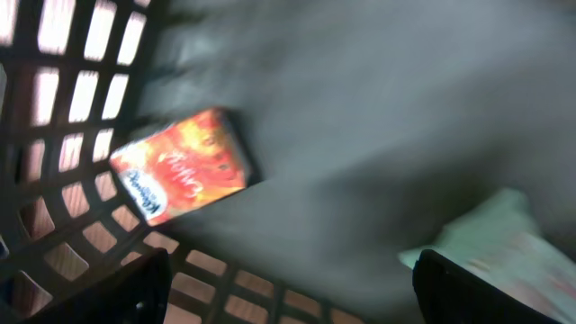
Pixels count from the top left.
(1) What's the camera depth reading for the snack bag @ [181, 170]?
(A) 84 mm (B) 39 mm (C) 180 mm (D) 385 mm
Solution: (C) 180 mm
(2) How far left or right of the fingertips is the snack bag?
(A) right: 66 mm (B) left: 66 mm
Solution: (B) left: 66 mm
